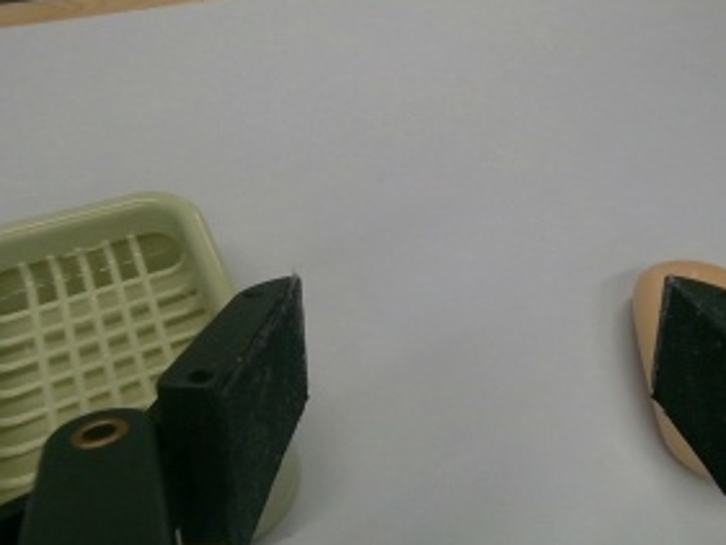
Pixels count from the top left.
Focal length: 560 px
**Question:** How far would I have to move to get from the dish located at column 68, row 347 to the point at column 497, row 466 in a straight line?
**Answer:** 14.4 cm.

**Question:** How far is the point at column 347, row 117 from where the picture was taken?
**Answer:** 30.1 cm.

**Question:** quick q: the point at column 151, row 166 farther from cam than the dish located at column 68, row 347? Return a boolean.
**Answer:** True

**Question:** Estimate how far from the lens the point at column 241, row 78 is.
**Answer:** 32.0 cm.

